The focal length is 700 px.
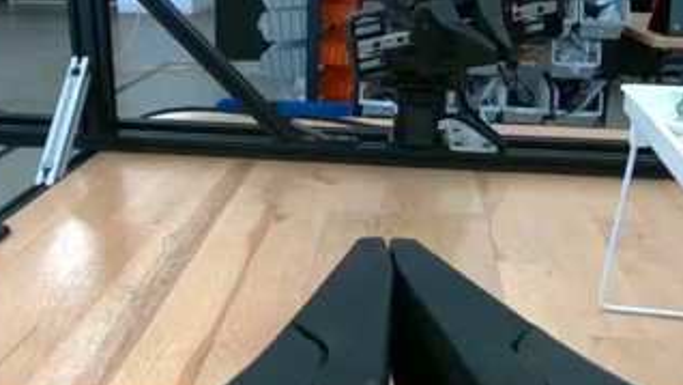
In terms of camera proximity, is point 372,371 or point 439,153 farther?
point 439,153

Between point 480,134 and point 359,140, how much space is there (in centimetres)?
13.3

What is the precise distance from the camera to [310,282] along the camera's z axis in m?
0.52

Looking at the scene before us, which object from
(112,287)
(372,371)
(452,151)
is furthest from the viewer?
(452,151)

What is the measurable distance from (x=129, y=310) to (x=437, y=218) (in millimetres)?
284

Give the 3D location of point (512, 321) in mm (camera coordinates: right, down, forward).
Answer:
(18, 14, 78)

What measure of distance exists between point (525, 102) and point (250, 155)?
1.80 meters

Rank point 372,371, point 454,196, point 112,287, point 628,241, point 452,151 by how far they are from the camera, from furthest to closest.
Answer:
point 452,151, point 454,196, point 628,241, point 112,287, point 372,371

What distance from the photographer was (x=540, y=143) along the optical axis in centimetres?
78.3

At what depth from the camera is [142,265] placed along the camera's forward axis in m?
0.53

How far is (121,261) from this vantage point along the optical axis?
0.54m

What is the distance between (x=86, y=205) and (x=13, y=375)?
10.07 inches

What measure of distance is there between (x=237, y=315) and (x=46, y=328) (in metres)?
0.12

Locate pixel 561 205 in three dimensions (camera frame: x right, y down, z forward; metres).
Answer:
(0.206, 0.011, 0.667)

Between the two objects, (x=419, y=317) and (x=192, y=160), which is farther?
(x=192, y=160)

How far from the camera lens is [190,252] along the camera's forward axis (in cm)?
55.5

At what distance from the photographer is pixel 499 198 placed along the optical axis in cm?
68.0

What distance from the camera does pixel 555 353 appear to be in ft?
0.23

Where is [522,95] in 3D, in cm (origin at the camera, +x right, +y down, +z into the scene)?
(61.8, -33.4, 239.4)

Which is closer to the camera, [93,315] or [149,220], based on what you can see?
[93,315]

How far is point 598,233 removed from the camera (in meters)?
0.61

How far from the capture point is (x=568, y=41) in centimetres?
225.4

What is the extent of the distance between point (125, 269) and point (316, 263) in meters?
0.14
